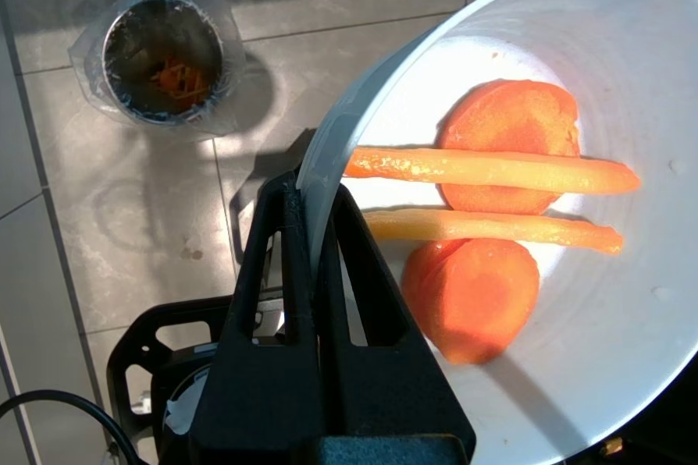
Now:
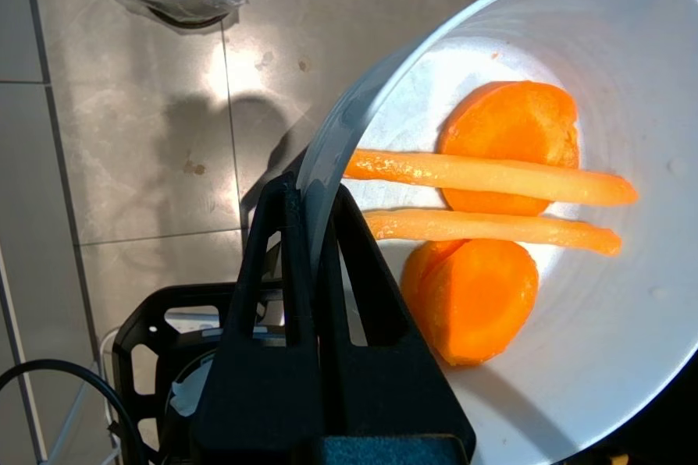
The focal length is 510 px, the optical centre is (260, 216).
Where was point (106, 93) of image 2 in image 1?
[102, 190]
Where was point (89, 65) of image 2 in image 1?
[84, 165]
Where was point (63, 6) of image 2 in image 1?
[56, 113]
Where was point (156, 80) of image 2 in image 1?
[150, 175]
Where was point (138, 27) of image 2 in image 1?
[129, 126]
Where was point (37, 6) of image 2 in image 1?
[30, 115]
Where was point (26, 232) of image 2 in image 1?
[38, 352]
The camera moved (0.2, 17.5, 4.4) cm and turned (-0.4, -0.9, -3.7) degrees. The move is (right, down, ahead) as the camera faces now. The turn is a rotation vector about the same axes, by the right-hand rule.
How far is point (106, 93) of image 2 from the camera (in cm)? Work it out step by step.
Same point in image 1: (102, 190)
Lens distortion: small
With the camera's turn undone = (102, 190) rotated by (0.4, 0.9, 3.7) degrees = (113, 177)
Shift in y = 177 - 93 = 84 px
Pixels from centre = 177 - 216 = -39 px
Depth = (focal length × move down - pixels from centre × move ahead) / shift = (510 × 17.5 - (-39) × 4.4) / 84 = (8925 - (-171.6)) / 84 = 9096.6 / 84 = 108.3 cm
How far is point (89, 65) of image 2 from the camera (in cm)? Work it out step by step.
Same point in image 1: (84, 165)
Lens distortion: small
With the camera's turn undone = (84, 165) rotated by (0.4, 0.9, 3.7) degrees = (97, 151)
Shift in y = 151 - 65 = 86 px
Pixels from centre = 151 - 216 = -65 px
Depth = (focal length × move down - pixels from centre × move ahead) / shift = (510 × 17.5 - (-65) × 4.4) / 86 = (8925 - (-286)) / 86 = 9211 / 86 = 107.1 cm
